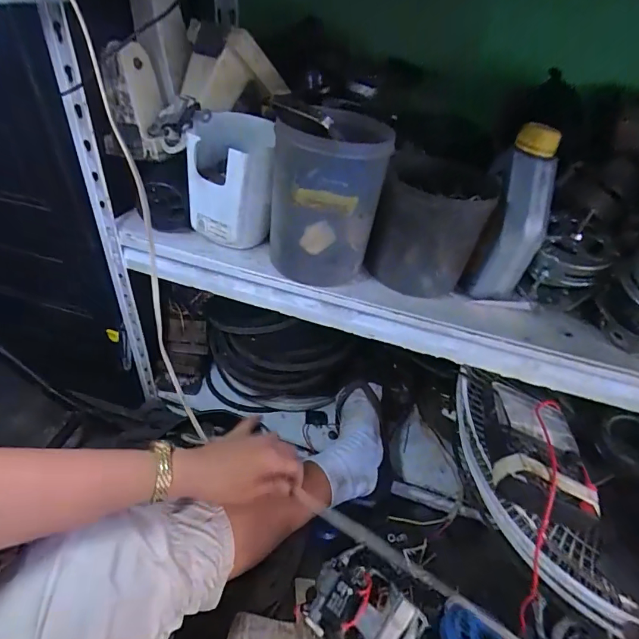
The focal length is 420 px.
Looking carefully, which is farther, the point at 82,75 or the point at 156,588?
the point at 82,75

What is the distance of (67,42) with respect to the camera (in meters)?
0.43

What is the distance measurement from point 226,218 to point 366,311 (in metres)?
0.21

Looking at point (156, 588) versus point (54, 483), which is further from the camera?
point (156, 588)

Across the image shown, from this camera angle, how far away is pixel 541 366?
48.7 cm

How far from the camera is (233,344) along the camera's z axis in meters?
0.74

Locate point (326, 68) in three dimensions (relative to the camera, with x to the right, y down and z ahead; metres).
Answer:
(0.012, -0.458, 0.758)

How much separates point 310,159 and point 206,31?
10.75 inches

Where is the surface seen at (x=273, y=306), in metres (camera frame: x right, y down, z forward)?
(-0.061, -0.017, 0.553)

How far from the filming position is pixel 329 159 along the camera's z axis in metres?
0.42

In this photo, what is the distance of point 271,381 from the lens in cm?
72.5

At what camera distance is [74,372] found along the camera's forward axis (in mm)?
846

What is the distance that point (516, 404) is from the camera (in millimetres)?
486

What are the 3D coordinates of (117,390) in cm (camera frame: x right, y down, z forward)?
(-42.6, 14.9, 87.8)

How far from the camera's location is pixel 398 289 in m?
0.54

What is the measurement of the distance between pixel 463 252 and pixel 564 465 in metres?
0.26

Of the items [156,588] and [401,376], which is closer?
[156,588]

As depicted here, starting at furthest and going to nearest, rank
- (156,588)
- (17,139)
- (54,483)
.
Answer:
(17,139) > (156,588) > (54,483)

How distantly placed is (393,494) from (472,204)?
1.659 ft

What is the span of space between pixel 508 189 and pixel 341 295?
228 millimetres

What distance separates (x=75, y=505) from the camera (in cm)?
33.6

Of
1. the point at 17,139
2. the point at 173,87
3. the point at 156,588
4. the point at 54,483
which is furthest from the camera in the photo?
the point at 173,87

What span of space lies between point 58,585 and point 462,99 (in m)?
0.91
